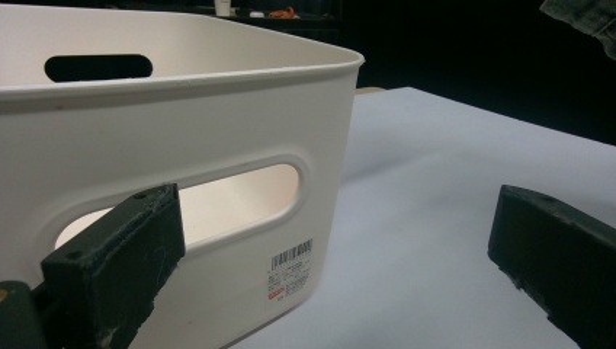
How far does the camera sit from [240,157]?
12.2 centimetres

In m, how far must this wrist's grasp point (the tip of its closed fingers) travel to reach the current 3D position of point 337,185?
0.057

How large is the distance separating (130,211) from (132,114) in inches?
1.37

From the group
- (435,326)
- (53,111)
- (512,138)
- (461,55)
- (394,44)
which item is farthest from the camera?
(394,44)

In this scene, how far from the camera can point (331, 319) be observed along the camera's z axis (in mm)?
198

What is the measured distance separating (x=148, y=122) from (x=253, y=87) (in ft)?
0.120

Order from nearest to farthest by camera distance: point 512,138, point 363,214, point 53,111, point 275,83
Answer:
1. point 53,111
2. point 275,83
3. point 363,214
4. point 512,138

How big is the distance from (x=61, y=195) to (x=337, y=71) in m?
0.105

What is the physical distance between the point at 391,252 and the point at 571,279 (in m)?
0.197

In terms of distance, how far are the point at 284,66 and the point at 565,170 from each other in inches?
16.06

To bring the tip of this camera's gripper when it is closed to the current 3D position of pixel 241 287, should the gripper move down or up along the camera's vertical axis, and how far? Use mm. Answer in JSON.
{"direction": "down", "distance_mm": 48}

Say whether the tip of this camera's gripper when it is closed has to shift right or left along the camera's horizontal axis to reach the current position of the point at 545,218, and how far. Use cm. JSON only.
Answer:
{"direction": "right", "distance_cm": 4.0}

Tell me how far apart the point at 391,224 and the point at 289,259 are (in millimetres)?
142

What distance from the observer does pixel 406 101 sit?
630mm

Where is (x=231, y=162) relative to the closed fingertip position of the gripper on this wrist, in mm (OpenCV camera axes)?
(-39, -12, 7)

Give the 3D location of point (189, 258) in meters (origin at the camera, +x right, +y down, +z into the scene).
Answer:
(-0.047, 0.033, 0.126)

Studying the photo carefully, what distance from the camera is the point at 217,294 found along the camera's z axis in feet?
0.486

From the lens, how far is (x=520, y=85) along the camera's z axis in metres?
0.733

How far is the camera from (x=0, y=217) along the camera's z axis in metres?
0.086

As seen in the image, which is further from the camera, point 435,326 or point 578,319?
point 435,326

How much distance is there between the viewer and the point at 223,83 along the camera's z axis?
104 millimetres

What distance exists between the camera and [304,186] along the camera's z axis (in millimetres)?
152

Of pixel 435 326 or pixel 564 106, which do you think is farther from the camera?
pixel 564 106

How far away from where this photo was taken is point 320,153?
0.149 meters

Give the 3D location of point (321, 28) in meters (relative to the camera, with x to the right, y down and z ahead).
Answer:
(0.049, -0.529, 1.136)

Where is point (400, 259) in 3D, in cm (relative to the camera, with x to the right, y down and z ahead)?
(7.2, 6.7, 24.8)

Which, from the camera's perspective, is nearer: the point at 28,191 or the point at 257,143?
the point at 28,191
